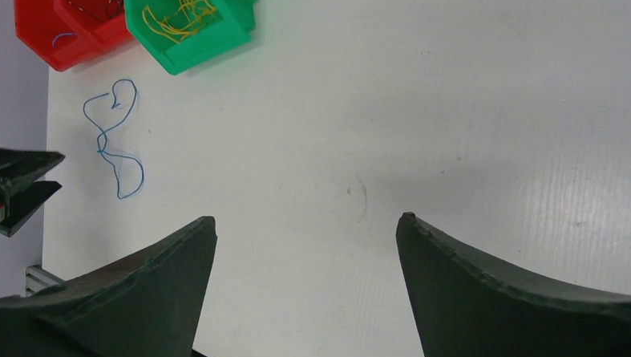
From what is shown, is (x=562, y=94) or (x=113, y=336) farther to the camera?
(x=562, y=94)

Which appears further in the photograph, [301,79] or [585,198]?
[301,79]

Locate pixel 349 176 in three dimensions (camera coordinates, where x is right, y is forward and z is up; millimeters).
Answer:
(31, 329, 3)

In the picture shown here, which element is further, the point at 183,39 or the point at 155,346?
the point at 183,39

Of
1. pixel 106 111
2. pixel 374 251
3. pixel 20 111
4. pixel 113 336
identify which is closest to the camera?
pixel 113 336

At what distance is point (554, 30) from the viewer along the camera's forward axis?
0.252 metres

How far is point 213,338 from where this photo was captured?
0.420m

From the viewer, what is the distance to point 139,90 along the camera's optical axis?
470 mm

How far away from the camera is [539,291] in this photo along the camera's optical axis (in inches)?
2.59

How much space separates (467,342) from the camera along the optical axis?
0.279 ft

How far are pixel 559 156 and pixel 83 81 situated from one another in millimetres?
631

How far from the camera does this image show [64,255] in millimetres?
583

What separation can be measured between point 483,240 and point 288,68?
244mm

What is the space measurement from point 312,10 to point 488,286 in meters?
0.332

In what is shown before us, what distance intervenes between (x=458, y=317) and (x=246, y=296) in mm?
339

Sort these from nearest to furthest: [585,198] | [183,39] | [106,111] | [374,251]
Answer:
1. [585,198]
2. [374,251]
3. [183,39]
4. [106,111]

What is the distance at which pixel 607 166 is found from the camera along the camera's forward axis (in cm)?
24.0

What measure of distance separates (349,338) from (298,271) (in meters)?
0.081

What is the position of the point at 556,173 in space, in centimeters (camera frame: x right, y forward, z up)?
(17.4, 25.4, 0.4)

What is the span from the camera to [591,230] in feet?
0.803

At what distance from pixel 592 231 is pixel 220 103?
0.366 m

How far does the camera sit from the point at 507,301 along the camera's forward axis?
0.223 feet

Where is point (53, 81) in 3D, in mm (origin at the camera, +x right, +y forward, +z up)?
(-458, 581, 169)
